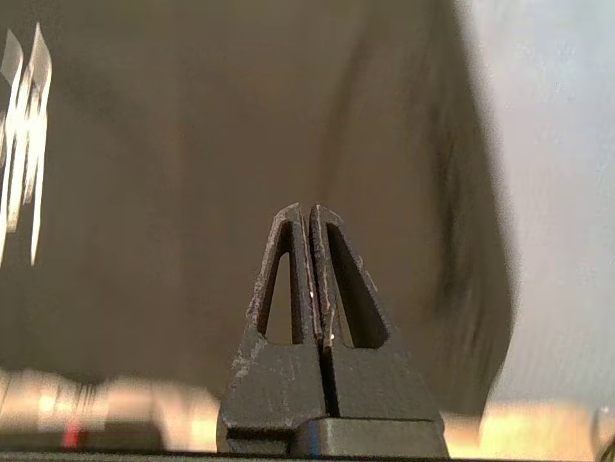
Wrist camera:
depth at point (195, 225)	31.0 cm
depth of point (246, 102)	32.4 cm
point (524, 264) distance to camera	29.7 cm
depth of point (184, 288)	30.3 cm
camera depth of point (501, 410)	29.2 cm
